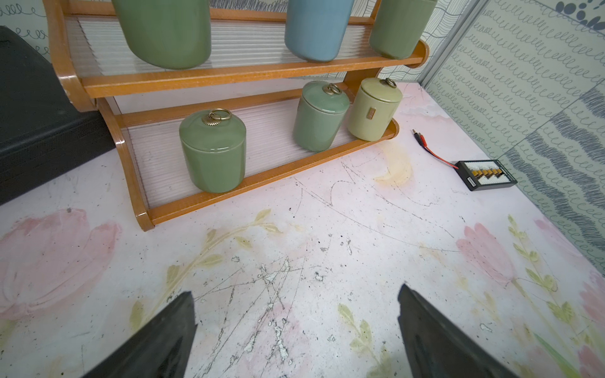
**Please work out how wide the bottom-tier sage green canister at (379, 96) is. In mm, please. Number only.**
75

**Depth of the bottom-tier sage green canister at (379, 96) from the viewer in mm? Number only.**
369

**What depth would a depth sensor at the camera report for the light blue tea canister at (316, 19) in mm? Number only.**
233

